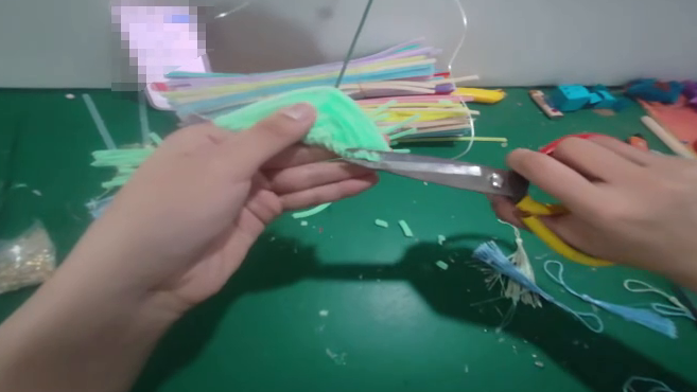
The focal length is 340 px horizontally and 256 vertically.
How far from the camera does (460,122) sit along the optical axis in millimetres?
383

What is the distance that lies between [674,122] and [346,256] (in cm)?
58.2

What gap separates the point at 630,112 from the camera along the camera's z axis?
49.4 cm

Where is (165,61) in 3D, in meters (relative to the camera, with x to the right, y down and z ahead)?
(-0.205, -0.201, 0.367)

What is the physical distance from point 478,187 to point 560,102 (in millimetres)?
433

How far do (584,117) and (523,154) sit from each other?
0.42 m

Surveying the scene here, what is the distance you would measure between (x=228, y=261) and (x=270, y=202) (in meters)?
0.04

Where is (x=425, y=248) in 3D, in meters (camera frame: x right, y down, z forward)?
(0.075, 0.064, 0.335)

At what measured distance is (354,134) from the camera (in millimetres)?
169

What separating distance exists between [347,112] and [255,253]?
21.1 cm

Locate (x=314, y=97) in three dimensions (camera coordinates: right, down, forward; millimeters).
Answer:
(-17, -67, 166)

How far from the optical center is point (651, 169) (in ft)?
0.50

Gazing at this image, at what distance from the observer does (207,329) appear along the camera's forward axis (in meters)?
0.29

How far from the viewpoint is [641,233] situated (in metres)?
0.16

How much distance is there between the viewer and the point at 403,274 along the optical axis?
0.32m

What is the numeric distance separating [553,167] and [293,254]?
236 millimetres

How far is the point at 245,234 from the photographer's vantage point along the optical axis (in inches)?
6.78

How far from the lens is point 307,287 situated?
1.016 ft
